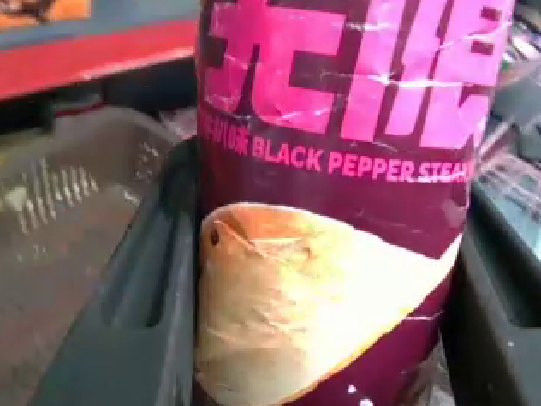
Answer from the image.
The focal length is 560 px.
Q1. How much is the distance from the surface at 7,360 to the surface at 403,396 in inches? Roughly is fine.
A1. 16in.

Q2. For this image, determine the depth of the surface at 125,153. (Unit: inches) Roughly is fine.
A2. 22in.

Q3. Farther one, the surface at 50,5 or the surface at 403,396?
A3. The surface at 50,5.

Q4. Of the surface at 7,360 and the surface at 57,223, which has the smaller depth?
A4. The surface at 7,360.

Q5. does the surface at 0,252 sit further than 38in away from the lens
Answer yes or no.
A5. No.

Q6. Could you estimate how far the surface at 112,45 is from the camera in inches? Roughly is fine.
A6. 21in.

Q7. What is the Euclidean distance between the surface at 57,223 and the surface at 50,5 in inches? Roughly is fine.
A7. 8in.

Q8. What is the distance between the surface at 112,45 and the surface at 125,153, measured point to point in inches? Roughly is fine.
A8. 4in.

